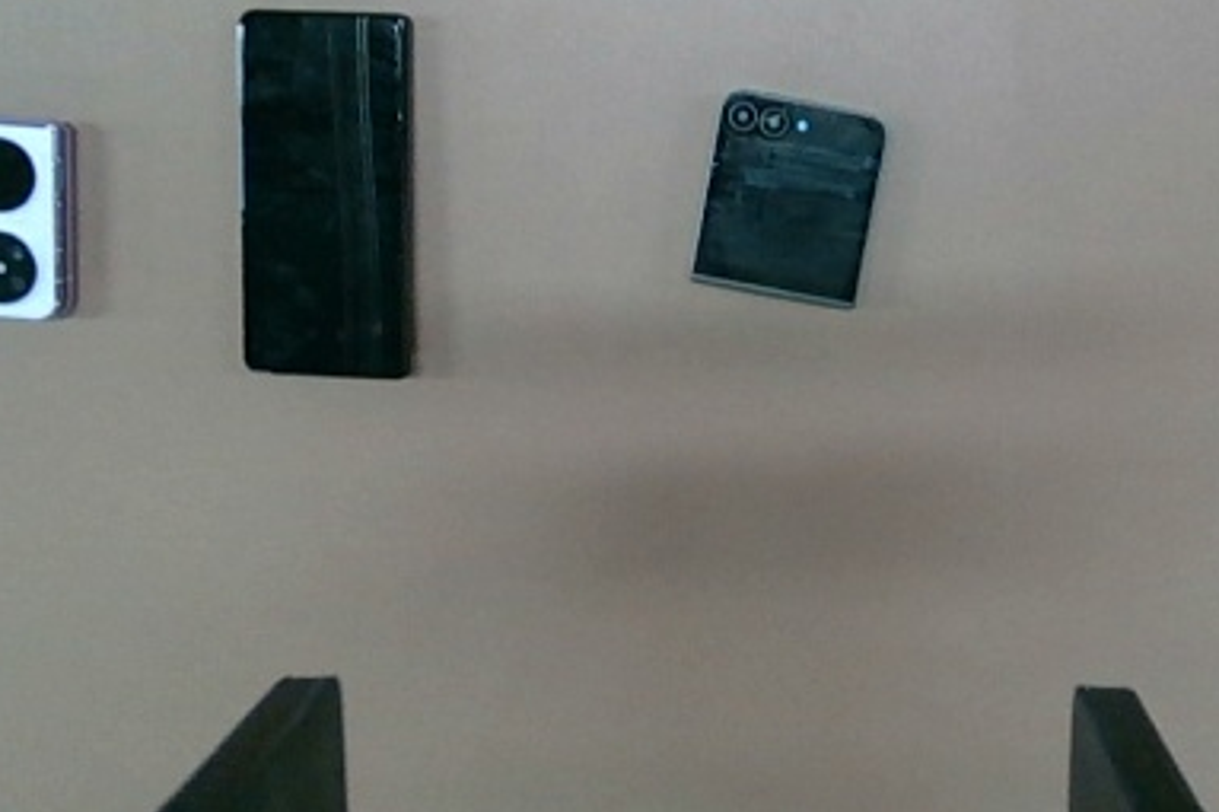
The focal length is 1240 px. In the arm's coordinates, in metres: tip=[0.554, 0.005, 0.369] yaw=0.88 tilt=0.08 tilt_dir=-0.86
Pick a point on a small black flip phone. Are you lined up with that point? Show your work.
Small black flip phone: pixel (794, 202)
Spot straight below the gripper: (777, 244)
Gap right in the picture ≈ 0.007 m
Gap up in the picture ≈ 0.018 m
Picture right, in the arm's axes = (cos(yaw), sin(yaw)) = (cos(0.88), sin(0.88)) = (0.637, 0.771)
Picture up, in the arm's axes = (-sin(yaw), cos(yaw)) = (-0.771, 0.637)
Move = gap right · picture right + gap up · picture up = 0.007 · (0.637, 0.771) + 0.018 · (-0.771, 0.637) = (-0.009, 0.017) m
Target = tip + move = (0.554, 0.005) + (-0.009, 0.017) = (0.545, 0.022) m
Length of the move = √((-0.009)² + 0.017²) = 0.019 m
Lined up (within 0.02 m)? 0.019 < 0.02, so yes
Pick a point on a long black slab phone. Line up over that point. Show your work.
Long black slab phone: pixel (329, 195)
Spot straight below the gripper: (777, 244)
Gap right in the picture ≈ -0.189 m
Gap up in the picture ≈ 0.025 m
Picture right, in the arm's axes = (cos(yaw), sin(yaw)) = (cos(0.88), sin(0.88)) = (0.637, 0.771)
Picture up, in the arm's axes = (-sin(yaw), cos(yaw)) = (-0.771, 0.637)
Move = gap right · picture right + gap up · picture up = -0.189 · (0.637, 0.771) + 0.025 · (-0.771, 0.637) = (-0.140, -0.130) m
Target = tip + move = (0.554, 0.005) + (-0.140, -0.130) = (0.414, -0.125) m
Length of the move = √((-0.140)² + (-0.130)²) = 0.191 m
Lined up to begin with (within 0.02 m)? 0.191 ≥ 0.02, so no
